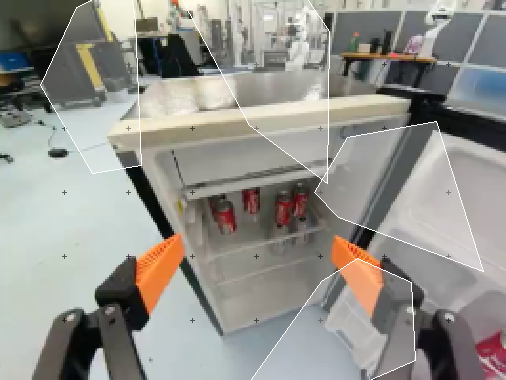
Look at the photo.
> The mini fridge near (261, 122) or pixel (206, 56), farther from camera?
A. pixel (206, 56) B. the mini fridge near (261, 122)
A.
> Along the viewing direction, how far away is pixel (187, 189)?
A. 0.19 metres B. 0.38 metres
B.
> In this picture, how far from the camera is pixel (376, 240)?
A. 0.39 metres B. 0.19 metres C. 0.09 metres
A.
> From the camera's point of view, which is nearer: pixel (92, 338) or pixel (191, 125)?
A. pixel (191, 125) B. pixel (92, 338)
B.
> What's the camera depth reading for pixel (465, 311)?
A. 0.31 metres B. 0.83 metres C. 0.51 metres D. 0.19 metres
A.
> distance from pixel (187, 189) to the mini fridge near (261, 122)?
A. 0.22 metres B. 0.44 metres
A.
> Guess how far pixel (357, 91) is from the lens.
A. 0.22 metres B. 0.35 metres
B.
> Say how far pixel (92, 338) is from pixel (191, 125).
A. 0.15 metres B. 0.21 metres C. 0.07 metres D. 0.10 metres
B.
